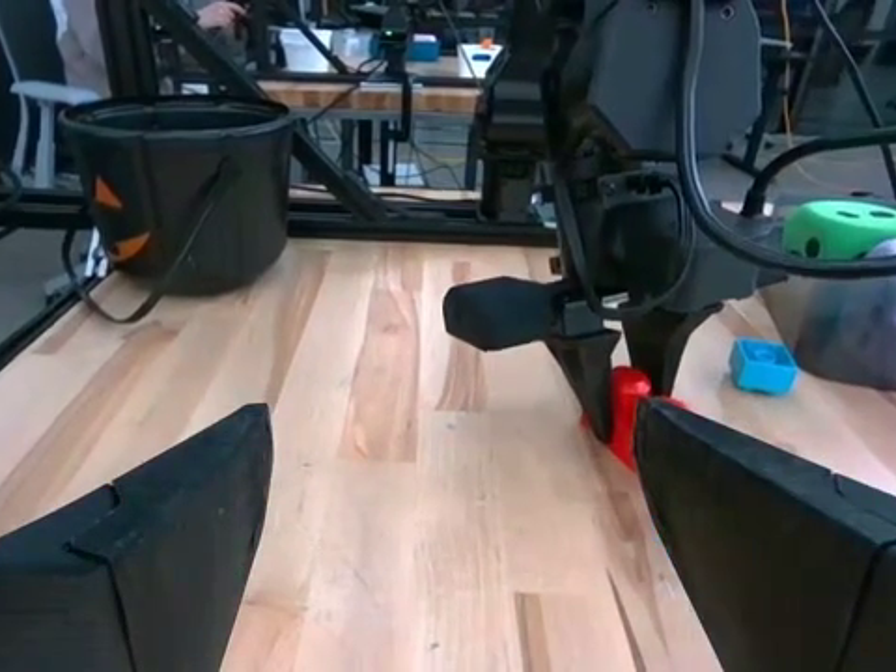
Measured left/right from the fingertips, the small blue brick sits 8.6 inches to the right.
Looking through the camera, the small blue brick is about 15.5 inches away.
